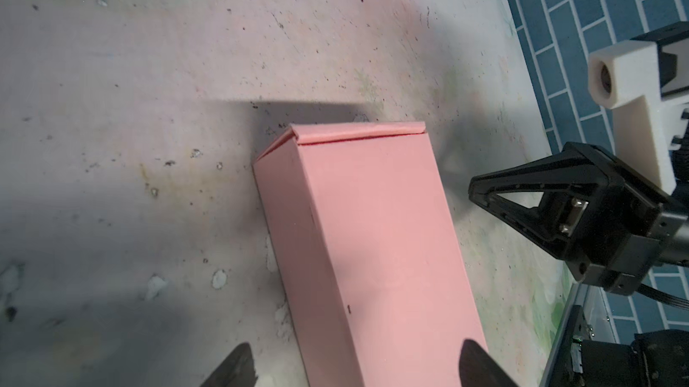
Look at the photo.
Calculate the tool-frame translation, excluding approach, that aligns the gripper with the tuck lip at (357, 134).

0.003m to the right, then 0.047m up

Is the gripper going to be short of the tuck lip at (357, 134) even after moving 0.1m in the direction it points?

no

